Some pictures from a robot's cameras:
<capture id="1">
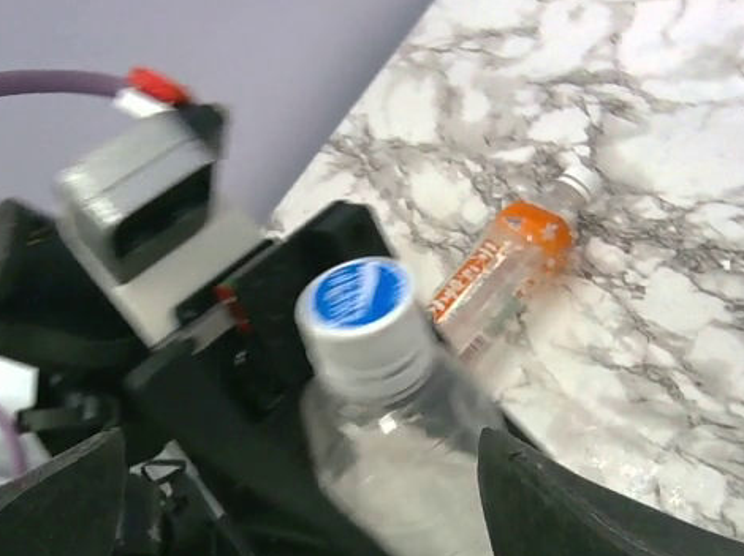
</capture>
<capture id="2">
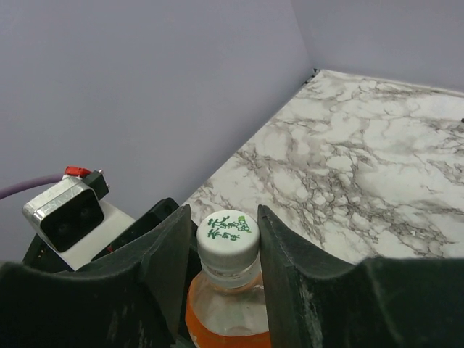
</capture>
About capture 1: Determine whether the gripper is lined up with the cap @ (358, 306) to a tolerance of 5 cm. yes
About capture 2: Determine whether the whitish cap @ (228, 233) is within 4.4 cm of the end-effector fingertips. yes
